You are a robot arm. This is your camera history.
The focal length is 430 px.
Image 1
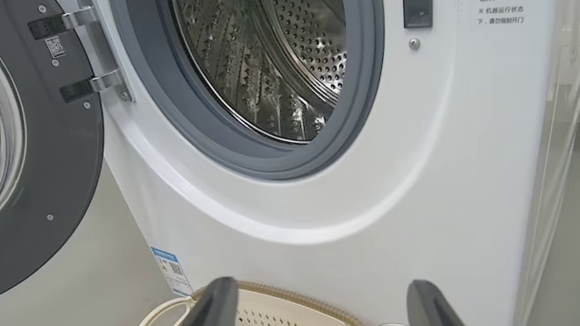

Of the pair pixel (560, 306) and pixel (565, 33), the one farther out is pixel (560, 306).
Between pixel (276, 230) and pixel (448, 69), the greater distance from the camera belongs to pixel (276, 230).
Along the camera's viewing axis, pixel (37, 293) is 35.5 inches out.
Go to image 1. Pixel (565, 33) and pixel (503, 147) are 3.3 inches apart.
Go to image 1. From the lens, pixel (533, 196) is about 12.9 inches away.
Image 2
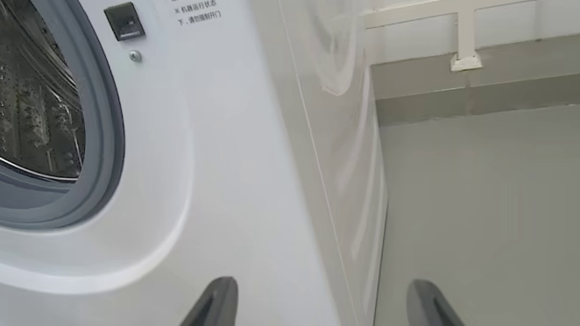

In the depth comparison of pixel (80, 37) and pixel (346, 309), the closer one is pixel (80, 37).
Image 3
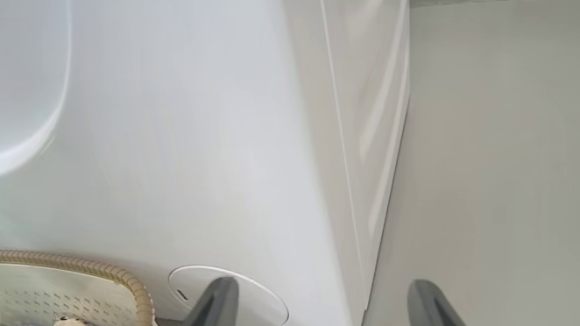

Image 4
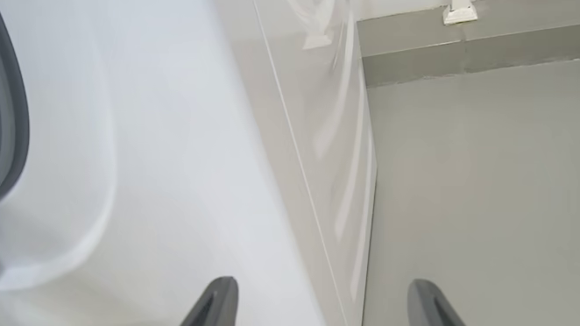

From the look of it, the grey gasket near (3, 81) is 10.6 inches from the camera.
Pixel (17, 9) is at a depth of 9.5 inches.
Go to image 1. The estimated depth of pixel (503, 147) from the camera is 12.6 inches.
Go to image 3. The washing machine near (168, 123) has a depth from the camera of 9.2 inches.
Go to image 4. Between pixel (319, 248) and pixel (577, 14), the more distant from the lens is pixel (577, 14).
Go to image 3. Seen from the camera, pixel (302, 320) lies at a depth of 13.6 inches.
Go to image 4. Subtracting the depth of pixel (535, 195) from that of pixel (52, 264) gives -9.0 inches.
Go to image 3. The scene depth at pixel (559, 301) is 14.5 inches.
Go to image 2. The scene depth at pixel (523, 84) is 37.5 inches.
